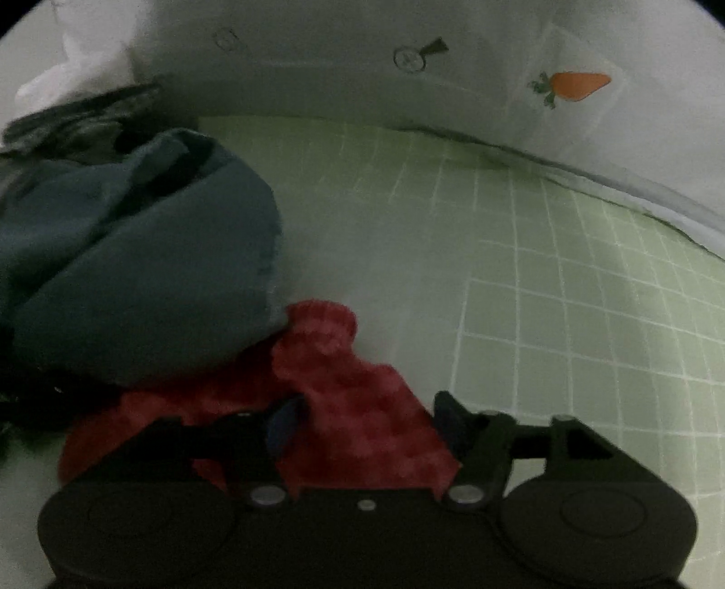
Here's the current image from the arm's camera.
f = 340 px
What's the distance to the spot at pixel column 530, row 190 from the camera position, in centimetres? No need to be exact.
That's 30 cm.
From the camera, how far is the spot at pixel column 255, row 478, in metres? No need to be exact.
Looks like 0.06 m.
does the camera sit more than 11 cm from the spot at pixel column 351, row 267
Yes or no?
Yes.
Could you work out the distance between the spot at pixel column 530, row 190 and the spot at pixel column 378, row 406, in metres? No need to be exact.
~0.28 m
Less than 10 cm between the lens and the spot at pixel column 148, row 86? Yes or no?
No.
